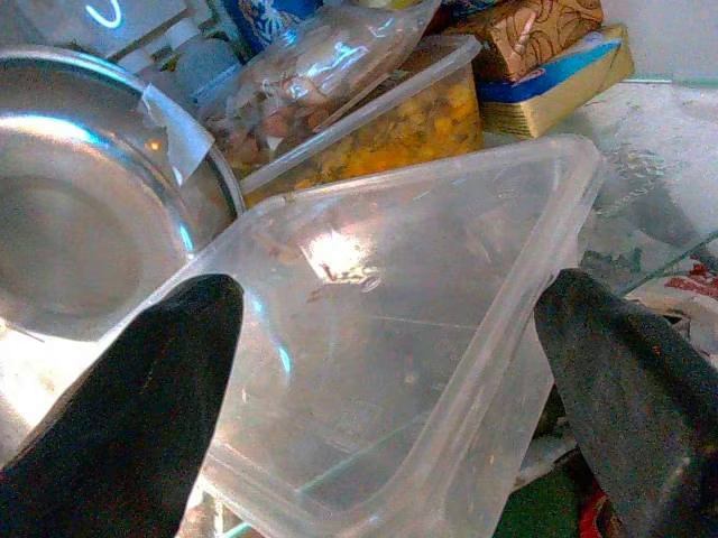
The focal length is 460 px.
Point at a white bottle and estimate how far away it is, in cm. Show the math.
Location: (208, 64)
Edge pixels: (176, 75), (222, 40)
Span in the image = √((222 − 176)² + (75 − 40)²) = 58 px
True span ≈ 4.0 cm
Distance = focal length × true span ÷ span in the image = 460 × 4.0 ÷ 58 = 31.7 cm
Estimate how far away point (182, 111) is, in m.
0.20
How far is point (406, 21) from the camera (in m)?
0.22
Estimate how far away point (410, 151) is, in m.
0.24
